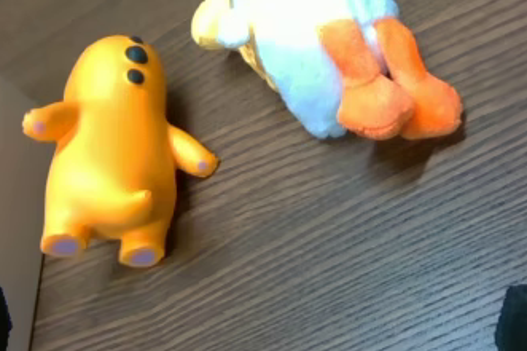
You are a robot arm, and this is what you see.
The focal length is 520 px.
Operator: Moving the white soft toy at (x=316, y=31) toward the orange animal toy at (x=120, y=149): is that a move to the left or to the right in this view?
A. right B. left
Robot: B. left
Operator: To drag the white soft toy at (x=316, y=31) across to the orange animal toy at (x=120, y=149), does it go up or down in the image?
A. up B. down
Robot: B. down
